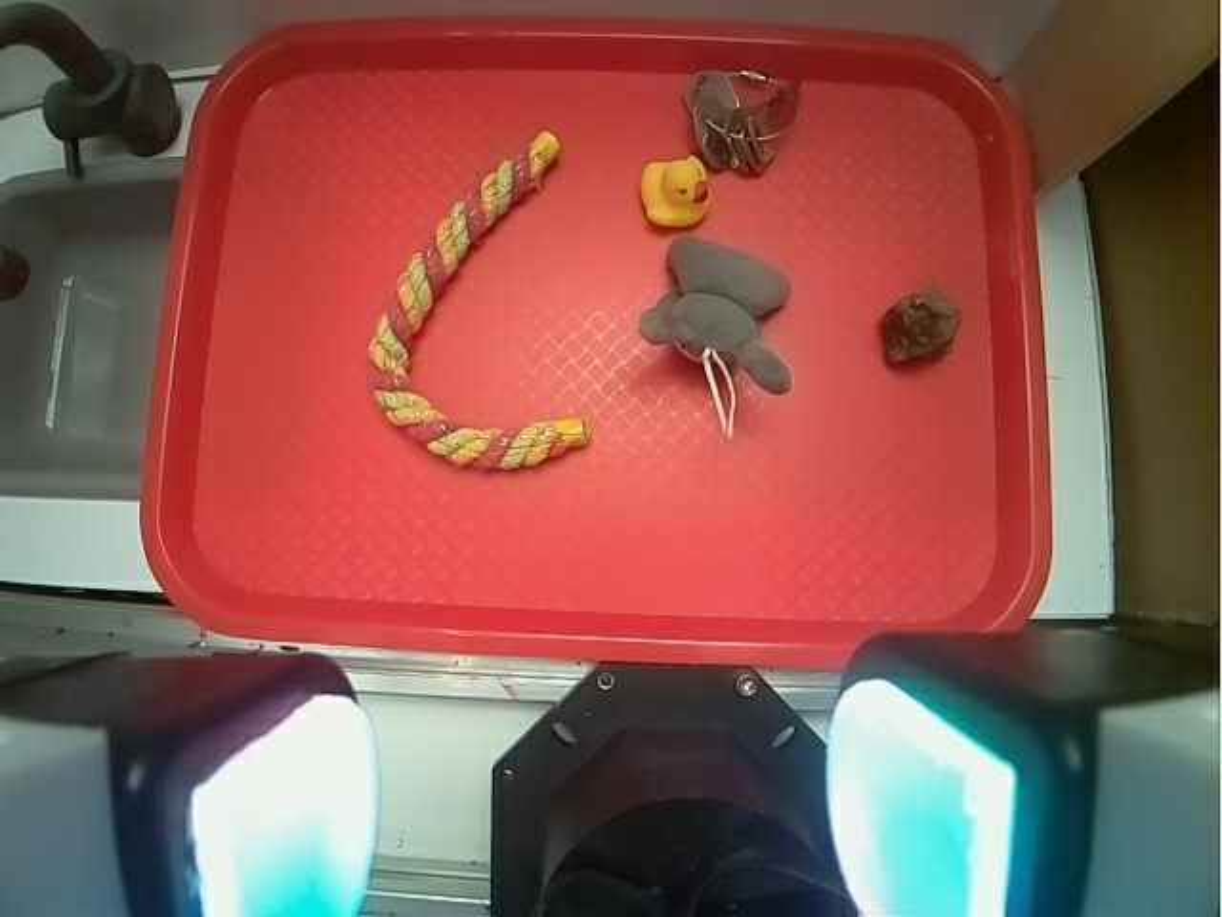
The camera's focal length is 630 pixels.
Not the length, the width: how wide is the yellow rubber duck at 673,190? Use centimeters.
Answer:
Side to side, the width of the yellow rubber duck at 673,190 is about 3.1 cm.
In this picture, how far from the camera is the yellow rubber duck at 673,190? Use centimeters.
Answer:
The distance between the lens and the yellow rubber duck at 673,190 is 28.3 cm.
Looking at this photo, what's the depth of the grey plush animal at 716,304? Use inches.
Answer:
The z-distance from the camera to the grey plush animal at 716,304 is 10.1 in.
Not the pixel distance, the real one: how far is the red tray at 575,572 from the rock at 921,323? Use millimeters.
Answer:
The segment joining the red tray at 575,572 and the rock at 921,323 has a length of 185 mm.
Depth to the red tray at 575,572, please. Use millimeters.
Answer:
The red tray at 575,572 lies at roughly 280 mm from the camera.
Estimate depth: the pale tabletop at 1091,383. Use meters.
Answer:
The pale tabletop at 1091,383 lies at roughly 0.291 m from the camera.
